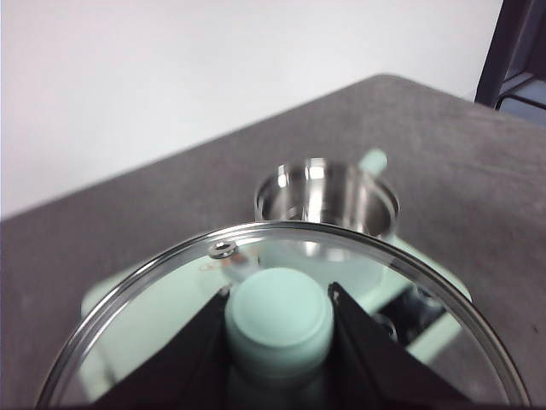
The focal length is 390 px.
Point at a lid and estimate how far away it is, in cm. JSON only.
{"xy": [423, 309], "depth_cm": 41.2}
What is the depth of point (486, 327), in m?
0.143
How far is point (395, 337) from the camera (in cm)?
38.2
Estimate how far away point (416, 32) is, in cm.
108.5
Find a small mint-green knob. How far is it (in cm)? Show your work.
Position in the image: (279, 313)
Edges: (276, 267), (283, 378)
Apparent size = sqrt((283 - 276)^2 + (378 - 267)^2) = 111 px
Actual size: about 3.1 cm
Distance from the camera = focal length * actual size / apparent size = 390 * 3.1 / 111 = 10.9 cm
